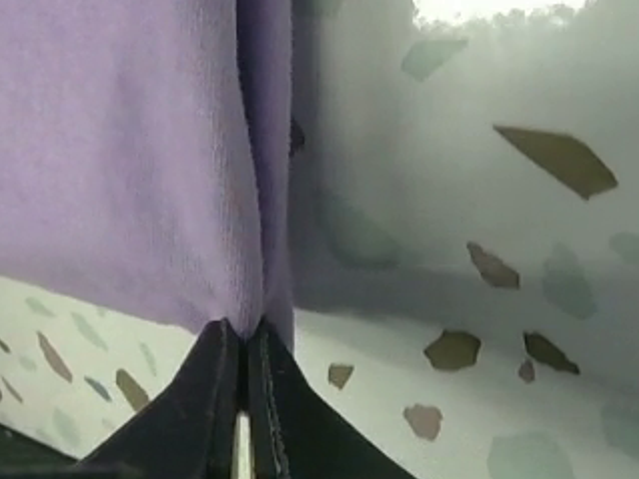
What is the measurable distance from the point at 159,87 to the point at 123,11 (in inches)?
0.58

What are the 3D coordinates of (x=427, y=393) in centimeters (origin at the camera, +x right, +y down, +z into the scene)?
(2.1, 3.1, 16.1)

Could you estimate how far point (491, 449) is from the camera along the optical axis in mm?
158

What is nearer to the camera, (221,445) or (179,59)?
(221,445)

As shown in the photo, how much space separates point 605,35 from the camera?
0.104m

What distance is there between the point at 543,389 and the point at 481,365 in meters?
0.012

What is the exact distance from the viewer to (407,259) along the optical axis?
145 mm

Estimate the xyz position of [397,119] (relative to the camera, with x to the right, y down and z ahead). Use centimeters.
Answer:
(1.2, -1.9, 13.0)

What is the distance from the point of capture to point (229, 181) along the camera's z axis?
0.134m

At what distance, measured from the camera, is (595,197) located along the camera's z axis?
0.383 ft

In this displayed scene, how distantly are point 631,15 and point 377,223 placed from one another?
0.188 ft

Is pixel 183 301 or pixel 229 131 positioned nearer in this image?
pixel 229 131

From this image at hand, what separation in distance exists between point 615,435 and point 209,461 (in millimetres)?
84

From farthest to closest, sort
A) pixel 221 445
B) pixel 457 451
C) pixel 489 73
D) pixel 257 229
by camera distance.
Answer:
1. pixel 457 451
2. pixel 257 229
3. pixel 489 73
4. pixel 221 445

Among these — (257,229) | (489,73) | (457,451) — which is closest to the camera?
(489,73)

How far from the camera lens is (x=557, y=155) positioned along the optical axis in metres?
0.117

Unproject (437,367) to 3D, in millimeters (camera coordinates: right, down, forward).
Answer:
(23, 25, 155)

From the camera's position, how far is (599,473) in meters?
0.145

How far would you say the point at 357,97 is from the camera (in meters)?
0.132

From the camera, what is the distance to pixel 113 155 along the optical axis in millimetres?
161

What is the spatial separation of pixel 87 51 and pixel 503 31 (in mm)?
81

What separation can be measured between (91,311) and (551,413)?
0.450 ft

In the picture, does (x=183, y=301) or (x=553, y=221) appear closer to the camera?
(x=553, y=221)
